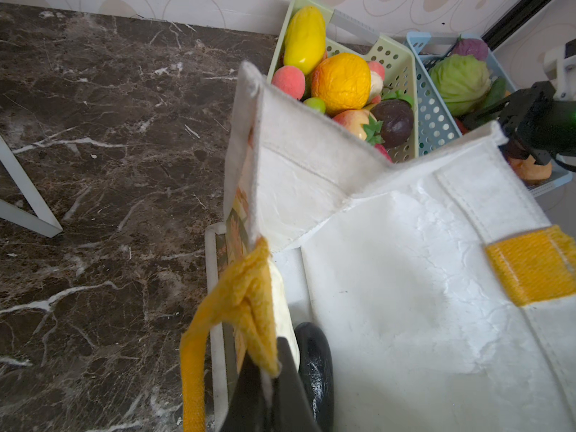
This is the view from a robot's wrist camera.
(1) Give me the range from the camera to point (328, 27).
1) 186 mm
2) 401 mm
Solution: 2
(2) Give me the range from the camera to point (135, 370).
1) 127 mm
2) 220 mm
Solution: 2
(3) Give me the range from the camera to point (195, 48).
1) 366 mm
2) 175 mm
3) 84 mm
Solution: 1
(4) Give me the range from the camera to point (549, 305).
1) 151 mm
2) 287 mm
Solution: 1
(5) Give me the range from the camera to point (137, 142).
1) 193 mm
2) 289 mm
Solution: 2
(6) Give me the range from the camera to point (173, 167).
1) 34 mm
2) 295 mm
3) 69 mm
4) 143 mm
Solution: 2
